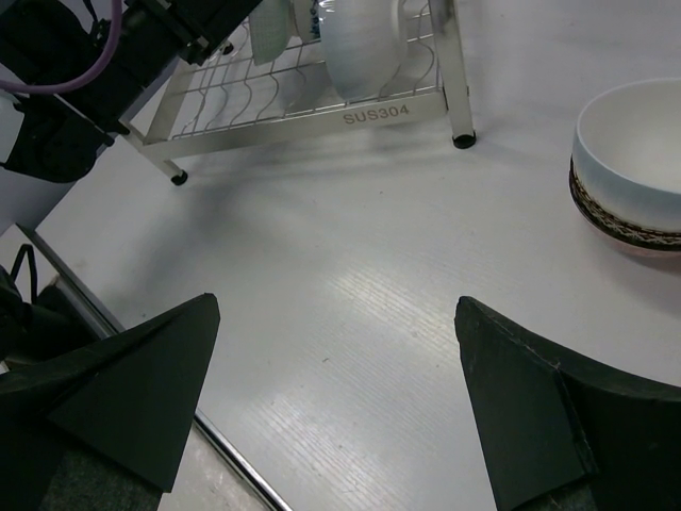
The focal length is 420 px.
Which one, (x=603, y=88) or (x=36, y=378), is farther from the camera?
(x=603, y=88)

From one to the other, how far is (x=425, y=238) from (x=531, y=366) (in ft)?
1.037

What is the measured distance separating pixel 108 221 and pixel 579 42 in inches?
24.99

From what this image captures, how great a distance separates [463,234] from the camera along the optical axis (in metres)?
0.386

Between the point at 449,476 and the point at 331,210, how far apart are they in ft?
0.902

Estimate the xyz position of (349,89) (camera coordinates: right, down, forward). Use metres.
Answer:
(0.000, -0.159, 0.404)

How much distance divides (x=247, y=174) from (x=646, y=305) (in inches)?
17.26

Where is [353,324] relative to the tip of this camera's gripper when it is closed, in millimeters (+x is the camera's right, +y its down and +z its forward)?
(10, 46, 236)

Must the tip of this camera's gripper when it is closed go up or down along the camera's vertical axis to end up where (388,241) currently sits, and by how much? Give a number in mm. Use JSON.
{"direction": "up", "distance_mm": 31}

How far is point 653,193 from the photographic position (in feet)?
0.752

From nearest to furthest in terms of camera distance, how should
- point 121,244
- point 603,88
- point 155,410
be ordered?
point 155,410 < point 603,88 < point 121,244

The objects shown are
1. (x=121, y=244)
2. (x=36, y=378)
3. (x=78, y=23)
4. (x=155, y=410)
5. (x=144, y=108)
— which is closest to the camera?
(x=36, y=378)

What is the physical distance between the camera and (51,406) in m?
0.068

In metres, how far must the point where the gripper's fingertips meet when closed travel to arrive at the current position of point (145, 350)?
0.067

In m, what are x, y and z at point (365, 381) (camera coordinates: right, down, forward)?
(0.014, 0.109, 0.357)

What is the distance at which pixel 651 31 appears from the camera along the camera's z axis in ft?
1.349

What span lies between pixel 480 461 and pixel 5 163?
45.4cm

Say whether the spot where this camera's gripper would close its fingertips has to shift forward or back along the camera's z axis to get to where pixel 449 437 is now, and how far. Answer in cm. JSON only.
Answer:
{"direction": "forward", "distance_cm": 16.6}

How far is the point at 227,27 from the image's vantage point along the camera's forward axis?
0.413 metres

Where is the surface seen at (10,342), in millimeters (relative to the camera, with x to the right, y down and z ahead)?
(-342, 89, 418)

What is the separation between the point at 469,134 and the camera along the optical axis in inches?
16.46

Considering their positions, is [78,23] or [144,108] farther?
[144,108]

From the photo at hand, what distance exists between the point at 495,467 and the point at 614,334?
0.254m

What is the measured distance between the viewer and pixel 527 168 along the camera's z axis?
393 millimetres

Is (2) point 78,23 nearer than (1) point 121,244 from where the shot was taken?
Yes

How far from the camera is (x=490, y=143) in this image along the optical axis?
16.56 inches

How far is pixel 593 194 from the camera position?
271 millimetres
